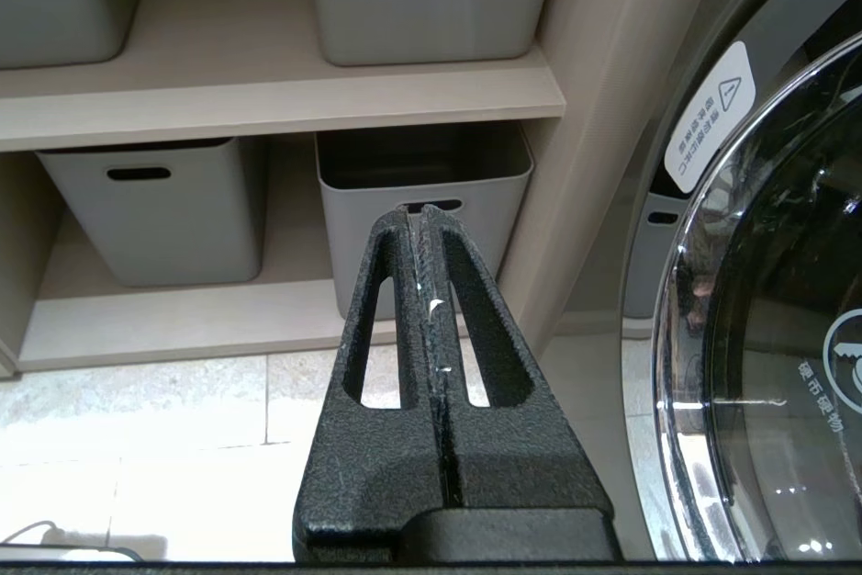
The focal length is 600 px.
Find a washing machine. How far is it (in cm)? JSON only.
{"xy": [787, 288], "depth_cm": 37.1}
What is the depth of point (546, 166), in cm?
63.8
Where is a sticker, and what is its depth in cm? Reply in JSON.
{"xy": [721, 103], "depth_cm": 34.0}
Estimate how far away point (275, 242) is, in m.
0.987
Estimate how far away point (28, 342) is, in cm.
86.9
